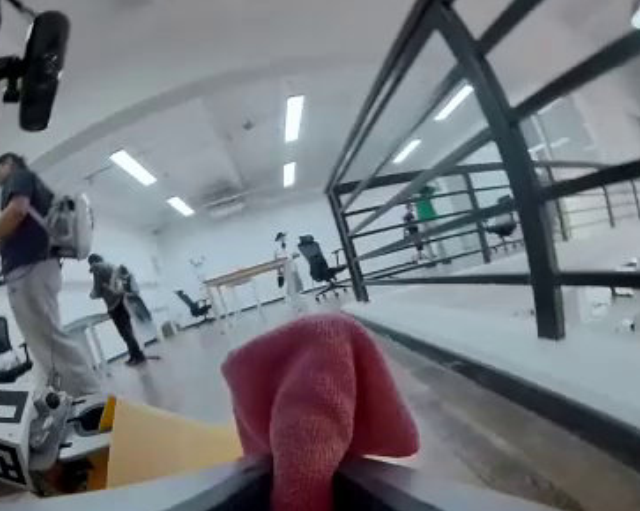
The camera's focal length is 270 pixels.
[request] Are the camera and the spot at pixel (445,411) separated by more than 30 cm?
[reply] Yes.
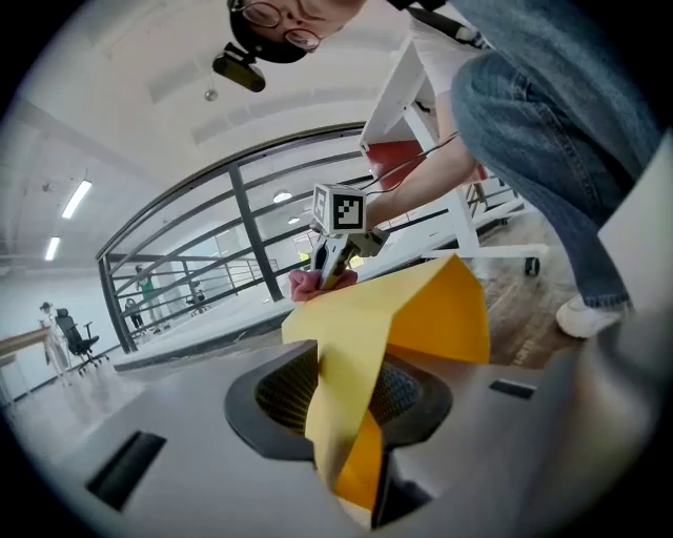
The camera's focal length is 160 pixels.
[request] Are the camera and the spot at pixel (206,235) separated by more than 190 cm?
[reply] No.
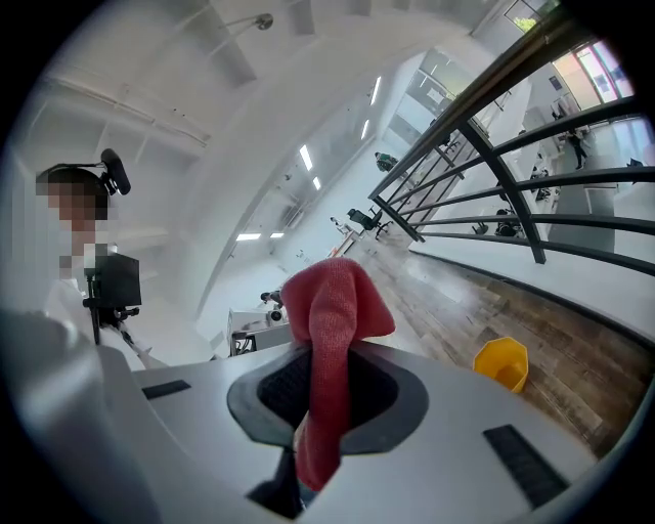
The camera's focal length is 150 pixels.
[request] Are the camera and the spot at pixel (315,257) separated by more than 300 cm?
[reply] Yes.
